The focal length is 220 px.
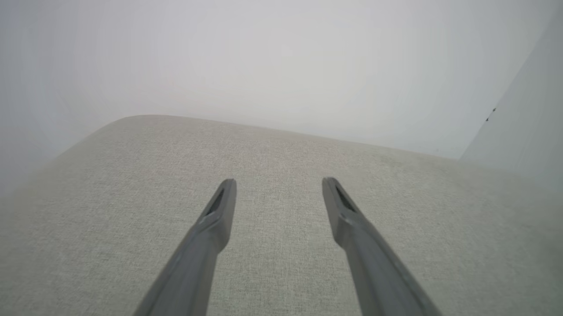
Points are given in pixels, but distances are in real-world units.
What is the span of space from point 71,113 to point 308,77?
2.370 ft

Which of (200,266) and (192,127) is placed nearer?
(200,266)

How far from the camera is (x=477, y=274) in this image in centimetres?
23.9

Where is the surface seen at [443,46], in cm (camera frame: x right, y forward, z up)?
(43.9, 57.1, 28.2)

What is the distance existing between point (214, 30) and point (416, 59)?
0.540m

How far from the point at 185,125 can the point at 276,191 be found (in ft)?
0.870

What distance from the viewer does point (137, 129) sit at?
41.6 cm

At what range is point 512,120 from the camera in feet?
2.313

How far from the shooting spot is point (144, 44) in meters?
0.553

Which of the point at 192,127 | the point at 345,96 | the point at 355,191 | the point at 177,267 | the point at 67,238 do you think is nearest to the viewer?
the point at 177,267

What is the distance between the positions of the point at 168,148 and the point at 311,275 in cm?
29.4

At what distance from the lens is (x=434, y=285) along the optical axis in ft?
0.726

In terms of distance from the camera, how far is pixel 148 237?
0.218 meters

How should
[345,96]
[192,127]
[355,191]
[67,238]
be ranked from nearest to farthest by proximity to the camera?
[67,238], [355,191], [192,127], [345,96]

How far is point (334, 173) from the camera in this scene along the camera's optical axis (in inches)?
14.13

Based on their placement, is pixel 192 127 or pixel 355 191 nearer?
pixel 355 191

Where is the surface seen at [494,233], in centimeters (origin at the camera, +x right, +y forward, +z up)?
(30.8, 29.8, -11.9)

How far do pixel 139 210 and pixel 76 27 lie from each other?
590 millimetres

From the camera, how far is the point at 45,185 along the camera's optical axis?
266 mm

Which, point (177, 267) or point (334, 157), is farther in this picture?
point (334, 157)

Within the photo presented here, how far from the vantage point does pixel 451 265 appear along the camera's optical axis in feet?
0.798

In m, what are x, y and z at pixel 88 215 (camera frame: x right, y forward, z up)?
(-0.211, 0.231, -0.071)

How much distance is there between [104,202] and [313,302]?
0.253 m
